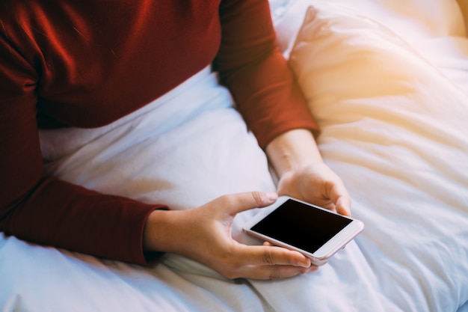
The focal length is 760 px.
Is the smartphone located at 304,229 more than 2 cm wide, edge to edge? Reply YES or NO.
YES

